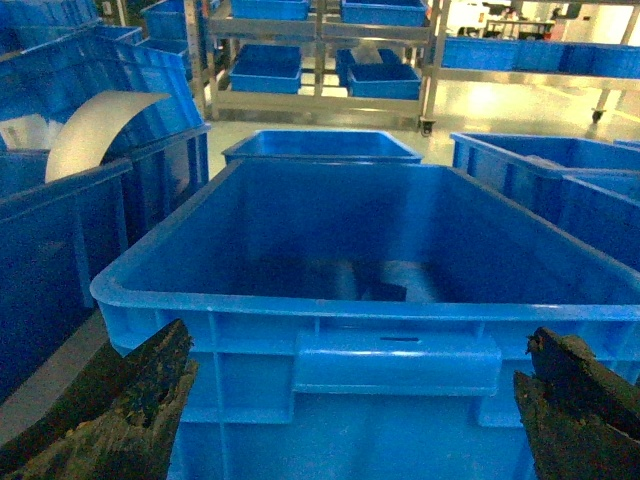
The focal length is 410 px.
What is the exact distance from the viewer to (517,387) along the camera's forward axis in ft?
0.366

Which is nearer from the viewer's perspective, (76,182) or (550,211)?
(76,182)

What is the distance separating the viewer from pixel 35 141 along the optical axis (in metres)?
0.599

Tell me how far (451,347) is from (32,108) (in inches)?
26.52

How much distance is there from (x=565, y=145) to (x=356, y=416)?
103.7 cm

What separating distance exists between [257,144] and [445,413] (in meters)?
0.799

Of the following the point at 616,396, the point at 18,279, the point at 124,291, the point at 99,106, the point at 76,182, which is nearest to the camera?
the point at 616,396

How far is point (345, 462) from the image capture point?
0.243 metres

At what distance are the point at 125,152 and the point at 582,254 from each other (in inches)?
22.72

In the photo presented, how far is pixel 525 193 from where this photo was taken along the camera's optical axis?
66.6 cm

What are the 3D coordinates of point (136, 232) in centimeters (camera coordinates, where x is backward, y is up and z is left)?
(-61.9, 2.5, 30.0)

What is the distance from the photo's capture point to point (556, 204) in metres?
0.588

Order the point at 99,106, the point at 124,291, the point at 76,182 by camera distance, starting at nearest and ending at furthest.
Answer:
1. the point at 124,291
2. the point at 76,182
3. the point at 99,106

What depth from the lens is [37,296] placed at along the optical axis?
390 millimetres

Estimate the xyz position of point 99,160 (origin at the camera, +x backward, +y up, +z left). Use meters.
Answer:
(-0.493, 0.109, 0.286)

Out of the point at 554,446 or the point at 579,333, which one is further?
the point at 579,333

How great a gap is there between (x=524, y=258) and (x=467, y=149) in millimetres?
615

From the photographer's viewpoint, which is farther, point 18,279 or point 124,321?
point 18,279

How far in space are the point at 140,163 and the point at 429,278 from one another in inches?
18.46

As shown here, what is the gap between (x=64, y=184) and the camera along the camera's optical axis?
0.407 m

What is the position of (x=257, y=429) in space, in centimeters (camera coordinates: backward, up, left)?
(-22.9, -10.4, 4.2)

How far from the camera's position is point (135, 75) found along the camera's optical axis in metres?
0.667

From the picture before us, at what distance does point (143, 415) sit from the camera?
0.076 m
